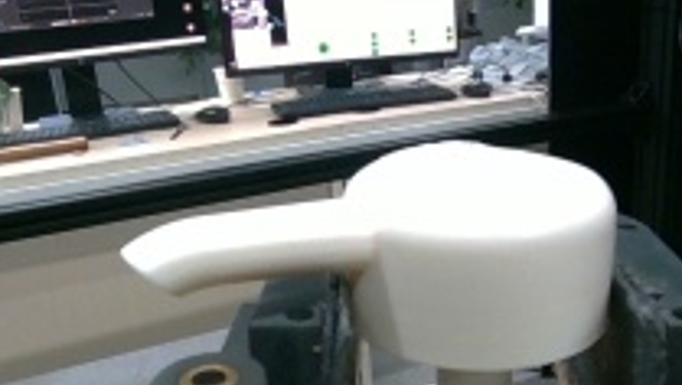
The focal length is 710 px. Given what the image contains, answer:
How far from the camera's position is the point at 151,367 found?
79.99 inches

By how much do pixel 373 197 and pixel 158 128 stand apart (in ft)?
5.111

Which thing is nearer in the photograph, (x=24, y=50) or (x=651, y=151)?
(x=651, y=151)

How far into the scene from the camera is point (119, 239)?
142.5 centimetres

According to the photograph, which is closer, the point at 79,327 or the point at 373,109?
the point at 79,327

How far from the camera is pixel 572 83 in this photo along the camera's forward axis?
120.1cm

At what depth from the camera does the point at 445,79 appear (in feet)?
6.125

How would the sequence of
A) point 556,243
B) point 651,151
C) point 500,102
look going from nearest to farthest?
1. point 556,243
2. point 651,151
3. point 500,102

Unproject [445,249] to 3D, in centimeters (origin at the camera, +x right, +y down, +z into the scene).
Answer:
(1.2, 0.6, 7.7)

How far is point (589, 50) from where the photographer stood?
1.189 meters

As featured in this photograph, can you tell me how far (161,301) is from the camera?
148.8 centimetres

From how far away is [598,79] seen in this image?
1208 mm

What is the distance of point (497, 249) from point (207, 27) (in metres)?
1.745

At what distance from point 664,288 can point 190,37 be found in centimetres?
173.9

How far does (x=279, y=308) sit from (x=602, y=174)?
4.104ft

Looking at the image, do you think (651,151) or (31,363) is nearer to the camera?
(651,151)

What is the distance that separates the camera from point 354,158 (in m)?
1.039

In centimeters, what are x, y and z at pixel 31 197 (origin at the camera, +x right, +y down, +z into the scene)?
(-38.4, 0.7, 92.1)

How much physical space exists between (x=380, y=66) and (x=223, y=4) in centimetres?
40.3

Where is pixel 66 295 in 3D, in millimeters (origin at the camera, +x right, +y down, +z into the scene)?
(-526, 200, 1416)

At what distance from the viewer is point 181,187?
0.955 metres

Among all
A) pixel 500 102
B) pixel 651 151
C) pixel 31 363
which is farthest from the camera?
pixel 500 102

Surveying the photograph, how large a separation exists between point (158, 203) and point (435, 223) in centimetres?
90.3
